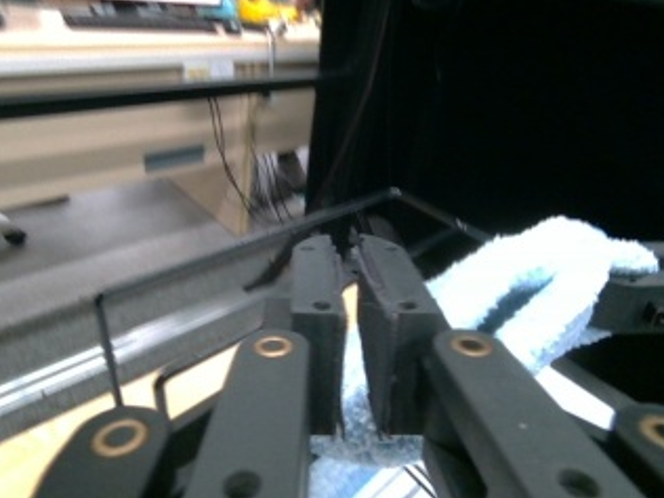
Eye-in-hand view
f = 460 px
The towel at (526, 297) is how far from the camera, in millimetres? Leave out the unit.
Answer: 174
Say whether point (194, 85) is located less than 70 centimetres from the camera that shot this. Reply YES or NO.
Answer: NO
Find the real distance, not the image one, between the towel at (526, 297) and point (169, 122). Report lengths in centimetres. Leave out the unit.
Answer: 139.1
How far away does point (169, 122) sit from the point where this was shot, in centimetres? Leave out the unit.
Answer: 137.2
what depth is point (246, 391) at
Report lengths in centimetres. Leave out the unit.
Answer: 6.0
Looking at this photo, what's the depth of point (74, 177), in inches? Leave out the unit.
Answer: 49.0
